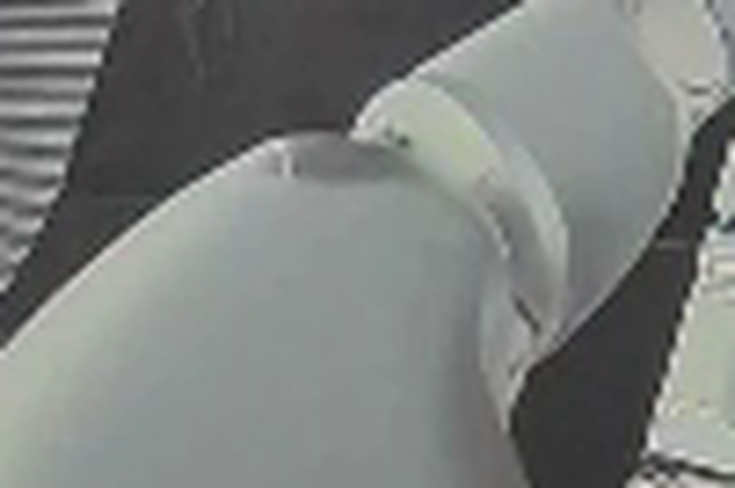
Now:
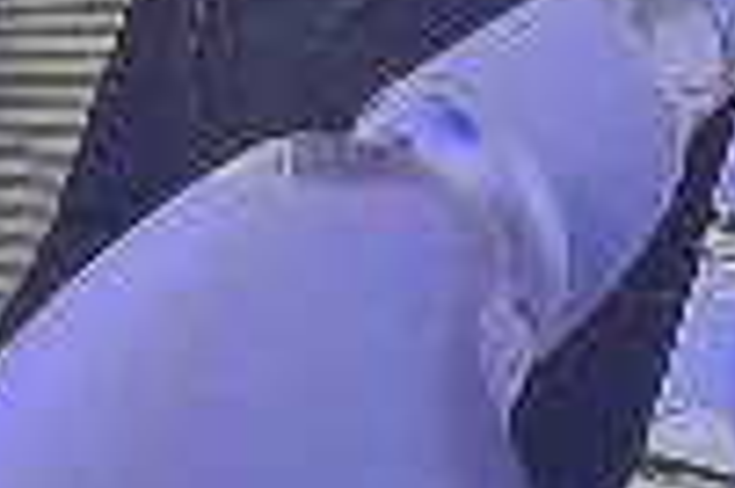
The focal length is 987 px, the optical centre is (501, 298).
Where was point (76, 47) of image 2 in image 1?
[81, 13]
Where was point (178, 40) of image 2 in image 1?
[182, 4]
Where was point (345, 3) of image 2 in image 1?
out of view
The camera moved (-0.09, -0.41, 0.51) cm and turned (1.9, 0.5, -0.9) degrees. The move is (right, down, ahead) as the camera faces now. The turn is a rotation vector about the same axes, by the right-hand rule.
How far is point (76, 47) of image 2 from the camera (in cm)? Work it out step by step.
Match in image 1: (81, 13)
Lens distortion: too large to triangulate
Depth by eye ≈ 128.5 cm
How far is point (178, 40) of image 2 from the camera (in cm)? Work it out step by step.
Match in image 1: (182, 4)
Lens distortion: too large to triangulate
Depth by eye ≈ 114.9 cm
